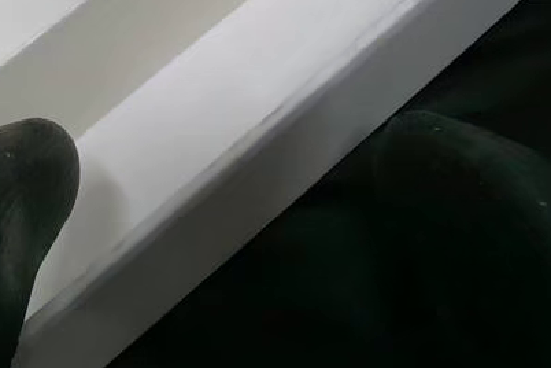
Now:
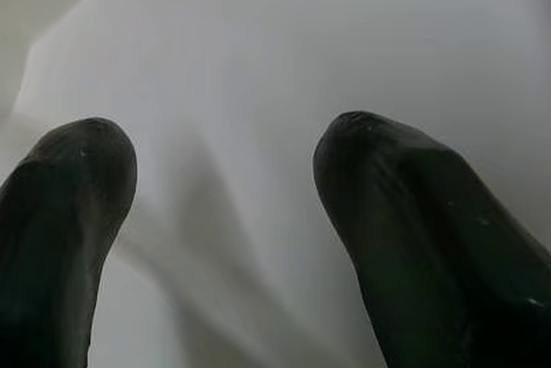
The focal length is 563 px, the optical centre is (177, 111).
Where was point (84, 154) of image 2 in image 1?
on the gripper
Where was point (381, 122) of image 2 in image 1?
on the gripper
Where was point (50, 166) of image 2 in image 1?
on the gripper
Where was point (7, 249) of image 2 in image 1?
on the gripper
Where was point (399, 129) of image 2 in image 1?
on the gripper
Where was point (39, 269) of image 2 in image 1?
on the gripper
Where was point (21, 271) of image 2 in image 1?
on the gripper
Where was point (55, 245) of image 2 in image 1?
on the gripper
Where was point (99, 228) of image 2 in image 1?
on the gripper
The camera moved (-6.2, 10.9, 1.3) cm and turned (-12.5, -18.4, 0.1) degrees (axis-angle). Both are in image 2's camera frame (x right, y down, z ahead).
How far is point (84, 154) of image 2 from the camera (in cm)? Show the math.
Same point in image 1: it moves with the camera, so can't triangulate
Depth: about 8.1 cm
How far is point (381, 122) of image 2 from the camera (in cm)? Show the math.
Same point in image 1: it moves with the camera, so can't triangulate
Depth: about 8.6 cm
